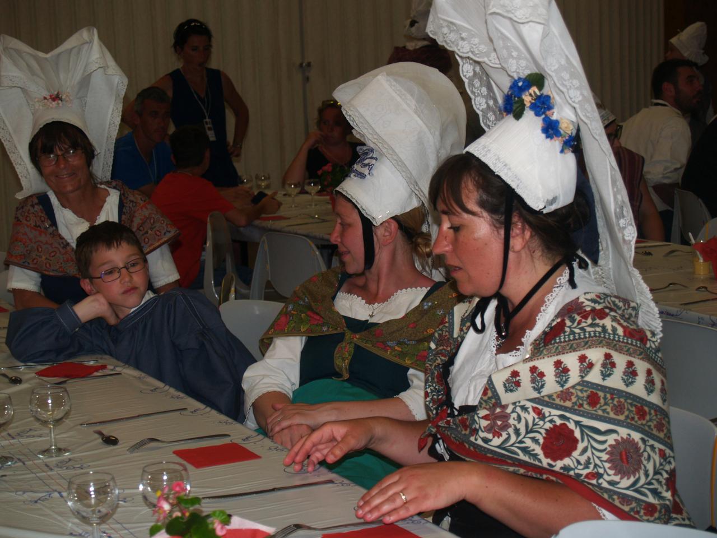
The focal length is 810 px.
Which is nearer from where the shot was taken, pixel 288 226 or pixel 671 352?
pixel 671 352

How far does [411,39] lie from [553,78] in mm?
6103

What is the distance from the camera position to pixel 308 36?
8.09m

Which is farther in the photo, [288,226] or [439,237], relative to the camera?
[288,226]

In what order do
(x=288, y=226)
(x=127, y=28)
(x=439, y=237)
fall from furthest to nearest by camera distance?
(x=127, y=28) > (x=288, y=226) > (x=439, y=237)

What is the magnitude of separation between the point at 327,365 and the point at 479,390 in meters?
0.75

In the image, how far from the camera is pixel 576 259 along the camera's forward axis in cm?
180

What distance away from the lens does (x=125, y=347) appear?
2816mm

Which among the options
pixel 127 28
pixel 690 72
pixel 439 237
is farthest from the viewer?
pixel 127 28

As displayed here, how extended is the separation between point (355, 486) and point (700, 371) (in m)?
1.38

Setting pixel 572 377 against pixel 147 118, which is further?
pixel 147 118

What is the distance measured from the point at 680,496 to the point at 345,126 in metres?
5.28

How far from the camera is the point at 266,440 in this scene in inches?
76.2

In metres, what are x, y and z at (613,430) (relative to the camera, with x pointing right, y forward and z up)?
(0.48, 1.51, -0.30)

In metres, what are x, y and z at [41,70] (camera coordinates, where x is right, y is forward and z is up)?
(-1.37, 3.50, 0.86)

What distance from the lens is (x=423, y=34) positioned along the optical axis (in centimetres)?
648

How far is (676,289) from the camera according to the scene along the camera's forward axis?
3125 millimetres

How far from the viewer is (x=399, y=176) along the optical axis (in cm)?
251

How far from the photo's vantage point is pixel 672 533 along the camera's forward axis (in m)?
1.22

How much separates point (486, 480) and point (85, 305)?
1667 mm

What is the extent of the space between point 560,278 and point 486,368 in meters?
0.28

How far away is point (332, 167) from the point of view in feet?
19.4

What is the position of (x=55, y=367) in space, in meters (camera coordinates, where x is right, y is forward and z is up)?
(-0.96, 2.55, -0.31)
